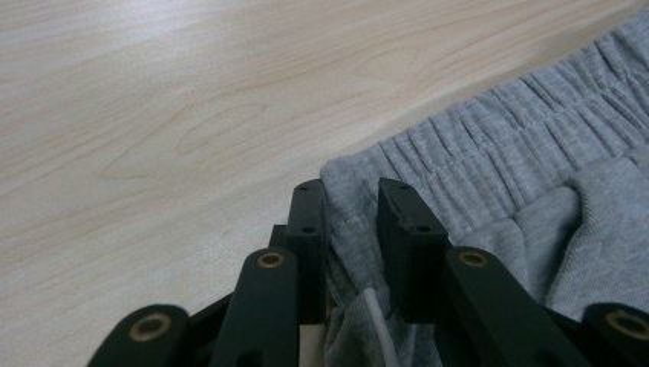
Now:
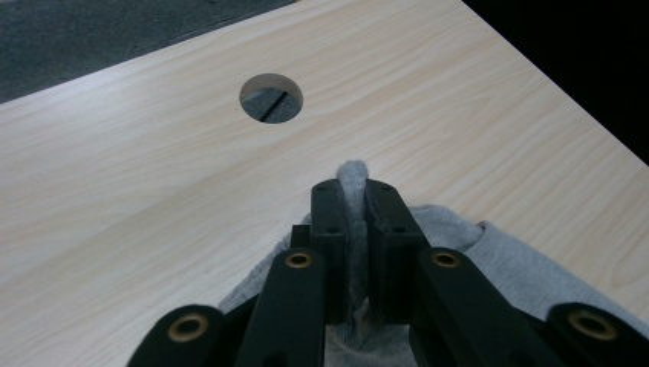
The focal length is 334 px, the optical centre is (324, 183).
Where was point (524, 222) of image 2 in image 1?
out of view
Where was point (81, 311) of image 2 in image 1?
[416, 27]
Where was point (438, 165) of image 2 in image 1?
out of view
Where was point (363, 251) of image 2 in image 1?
moved
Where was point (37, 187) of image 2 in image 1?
out of view
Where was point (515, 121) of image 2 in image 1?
out of view
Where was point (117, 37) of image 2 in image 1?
out of view
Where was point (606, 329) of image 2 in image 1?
on the gripper
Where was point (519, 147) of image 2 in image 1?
out of view
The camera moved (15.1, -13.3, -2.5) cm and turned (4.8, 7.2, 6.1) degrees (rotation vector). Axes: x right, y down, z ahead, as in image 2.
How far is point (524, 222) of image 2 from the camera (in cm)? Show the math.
In image 1: out of view, so can't triangulate
Depth by eye ≈ 25.8 cm
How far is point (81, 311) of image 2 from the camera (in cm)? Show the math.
In image 1: (416, 27)
Lens distortion: small
Corrected for the turn = (416, 27) rotated by (-4.8, -7.2, -6.1) degrees = (355, 57)
Shift in x = 355 - 81 = 274 px
Pixels from centre = 355 - 324 = 31 px
Depth = (focal length * move right - pixels from centre * move ahead) / shift = (334 * 15.1 - 31 * (-2.5)) / 274 = (5043.4 - (-77.5)) / 274 = 5120.9 / 274 = 18.7 cm
